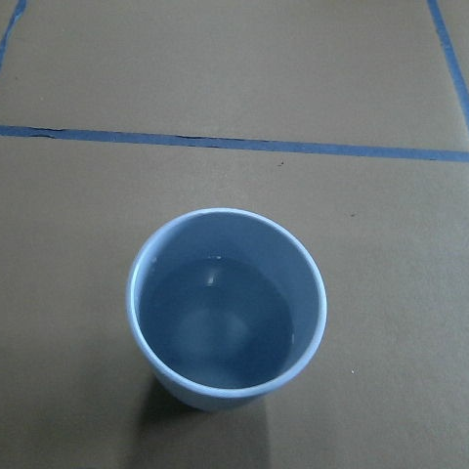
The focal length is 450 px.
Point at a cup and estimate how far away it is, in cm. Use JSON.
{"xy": [227, 292], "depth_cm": 25.6}
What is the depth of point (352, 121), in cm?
36.7
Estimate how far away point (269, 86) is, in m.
0.384
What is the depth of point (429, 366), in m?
0.271
